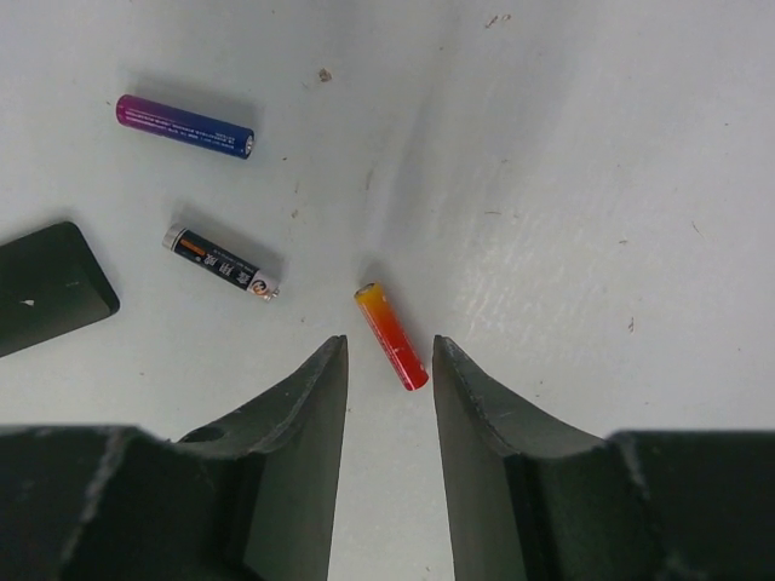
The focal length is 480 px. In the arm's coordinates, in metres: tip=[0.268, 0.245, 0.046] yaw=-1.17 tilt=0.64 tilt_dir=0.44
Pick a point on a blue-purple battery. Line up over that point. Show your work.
Blue-purple battery: at (138, 114)
Going straight down, the gripper lands at: (391, 324)
Gap right in the picture ≈ -0.081 m
Gap up in the picture ≈ 0.072 m
Picture right, in the arm's axes = (cos(yaw), sin(yaw)) = (cos(-1.17), sin(-1.17)) = (0.390, -0.921)
Picture up, in the arm's axes = (-sin(yaw), cos(yaw)) = (0.921, 0.390)
Move = gap right × picture right + gap up × picture up = -0.081 × (0.390, -0.921) + 0.072 × (0.921, 0.390) = (0.035, 0.103) m
New position = tip + move = (0.268, 0.245) + (0.035, 0.103) = (0.303, 0.348) m
Length of the move = √(0.035² + 0.103²) = 0.109 m
Lined up to begin with (within 0.02 m)? 0.109 ≥ 0.02, so no
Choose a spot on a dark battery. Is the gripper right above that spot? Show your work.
Dark battery: at (182, 241)
Going straight down, the gripper lands at: (391, 324)
Gap right in the picture ≈ -0.073 m
Gap up in the picture ≈ 0.031 m
Picture right, in the arm's axes = (cos(yaw), sin(yaw)) = (cos(-1.17), sin(-1.17)) = (0.390, -0.921)
Picture up, in the arm's axes = (-sin(yaw), cos(yaw)) = (0.921, 0.390)
Move = gap right × picture right + gap up × picture up = -0.073 × (0.390, -0.921) + 0.031 × (0.921, 0.390) = (0.000, 0.079) m
New position = tip + move = (0.268, 0.245) + (0.000, 0.079) = (0.268, 0.324) m
Length of the move = √(0.000² + 0.079²) = 0.079 m
Lined up (within 0.02 m)? 0.079 ≥ 0.02, so no
